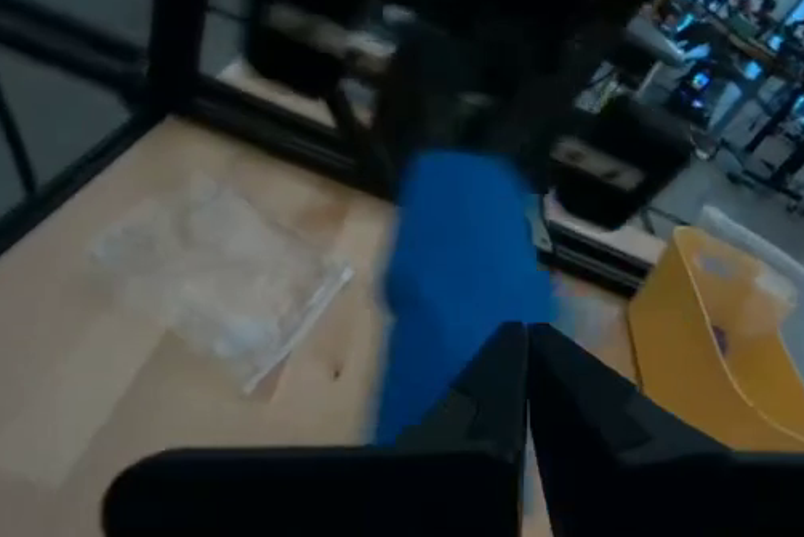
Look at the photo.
The gap between the jaw tips and the plastic bag located at (207, 266) is about 387 mm.
